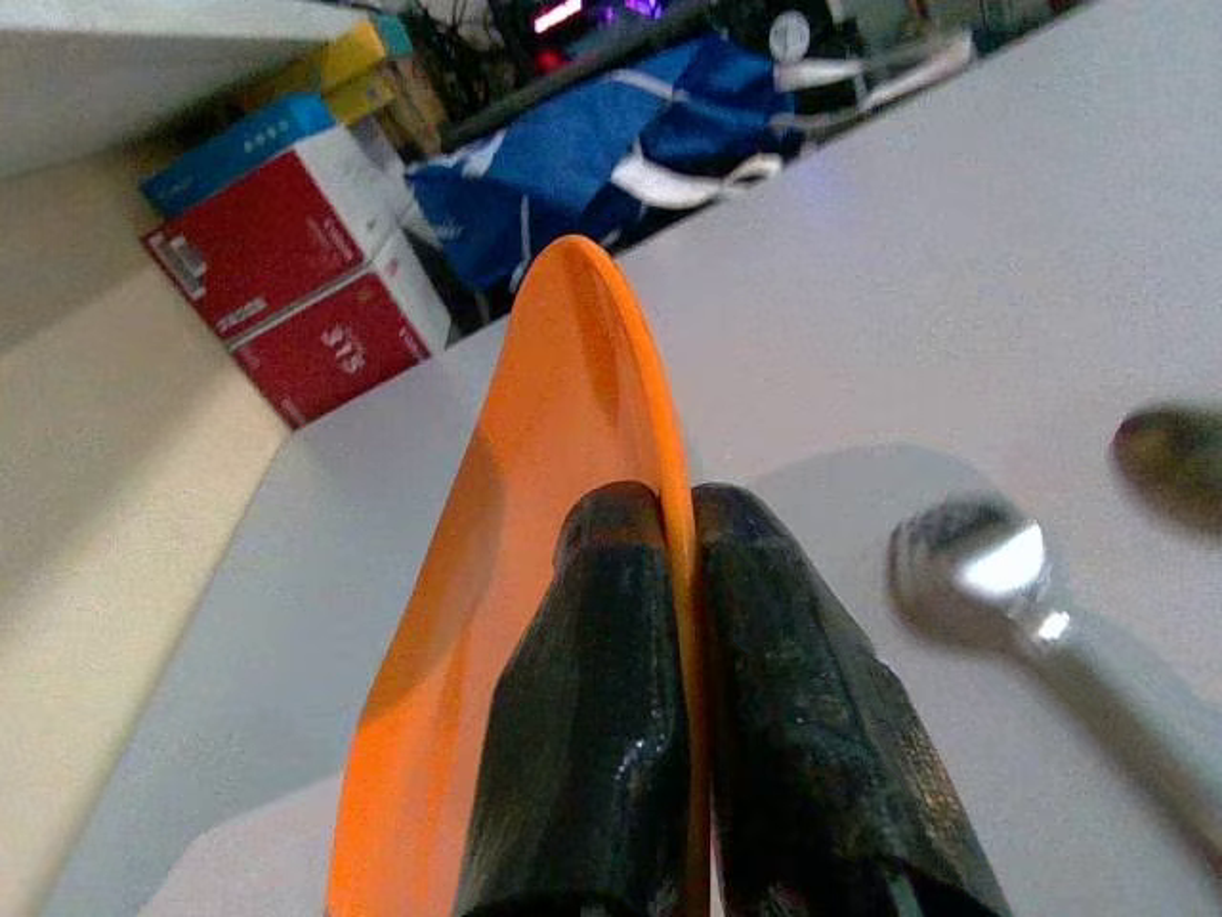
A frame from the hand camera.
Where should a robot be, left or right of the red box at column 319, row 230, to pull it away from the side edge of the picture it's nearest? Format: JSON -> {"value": "right"}
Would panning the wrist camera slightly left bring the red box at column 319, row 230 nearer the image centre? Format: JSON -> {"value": "yes"}
